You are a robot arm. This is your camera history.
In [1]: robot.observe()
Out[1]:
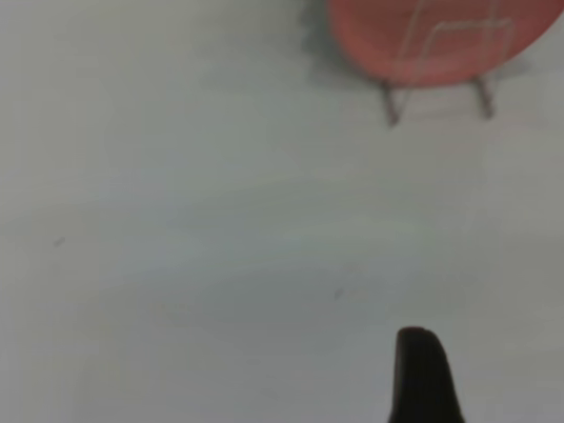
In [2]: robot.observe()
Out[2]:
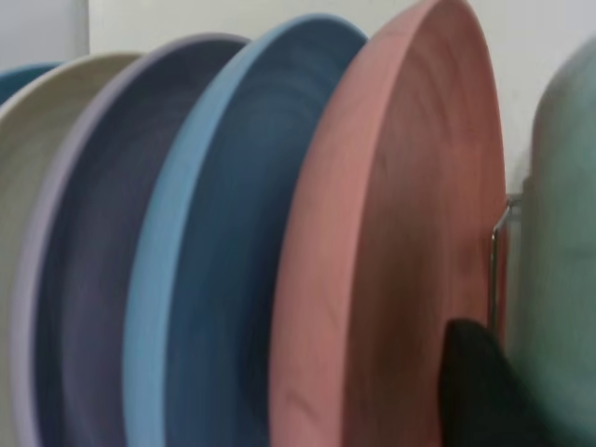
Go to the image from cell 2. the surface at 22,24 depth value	58.0 cm
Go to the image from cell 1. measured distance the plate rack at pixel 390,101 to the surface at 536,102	13.5 cm
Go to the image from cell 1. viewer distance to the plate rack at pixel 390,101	58.5 cm
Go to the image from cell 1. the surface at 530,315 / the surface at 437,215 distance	10.5 cm
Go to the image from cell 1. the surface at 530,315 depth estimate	46.9 cm
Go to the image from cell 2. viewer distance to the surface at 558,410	11.2 cm
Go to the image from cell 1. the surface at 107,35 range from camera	61.4 cm
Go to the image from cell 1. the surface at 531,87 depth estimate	60.0 cm
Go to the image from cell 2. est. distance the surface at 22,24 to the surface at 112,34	16.4 cm
